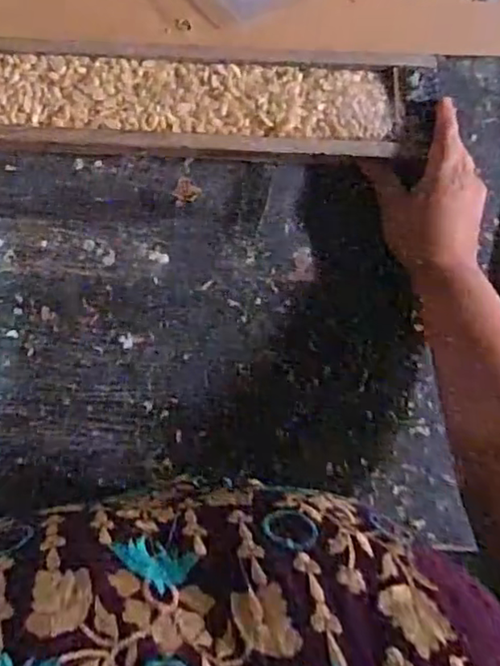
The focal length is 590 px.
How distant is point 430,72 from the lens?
0.491m

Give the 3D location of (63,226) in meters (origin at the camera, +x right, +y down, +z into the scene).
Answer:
(-0.152, -0.086, 0.465)

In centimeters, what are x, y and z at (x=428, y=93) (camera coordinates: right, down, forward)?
(14.5, -19.7, 48.9)

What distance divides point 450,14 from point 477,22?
26mm

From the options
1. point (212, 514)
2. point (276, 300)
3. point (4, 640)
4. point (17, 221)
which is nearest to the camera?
point (4, 640)

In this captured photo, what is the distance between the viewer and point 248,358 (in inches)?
19.69

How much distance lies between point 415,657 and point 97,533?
0.398 ft

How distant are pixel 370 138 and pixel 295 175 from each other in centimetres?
6.5

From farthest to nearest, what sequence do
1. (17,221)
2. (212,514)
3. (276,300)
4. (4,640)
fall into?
(276,300) → (17,221) → (212,514) → (4,640)

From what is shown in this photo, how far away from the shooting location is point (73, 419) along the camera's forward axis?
46.5cm

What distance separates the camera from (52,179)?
46.1 cm

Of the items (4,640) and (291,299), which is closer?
(4,640)

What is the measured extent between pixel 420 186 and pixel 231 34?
0.214 metres

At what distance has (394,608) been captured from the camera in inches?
10.63

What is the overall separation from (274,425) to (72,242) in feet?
0.689

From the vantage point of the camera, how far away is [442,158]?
1.569 ft

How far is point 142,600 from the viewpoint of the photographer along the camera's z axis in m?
0.253

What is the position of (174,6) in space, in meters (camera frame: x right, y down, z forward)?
(-0.066, -0.303, 0.500)

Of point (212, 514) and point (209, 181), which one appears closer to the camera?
point (212, 514)

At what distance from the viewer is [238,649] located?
9.80 inches

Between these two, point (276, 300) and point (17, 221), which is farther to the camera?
point (276, 300)

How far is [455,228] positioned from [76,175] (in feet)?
0.966

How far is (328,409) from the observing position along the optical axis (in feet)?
1.677
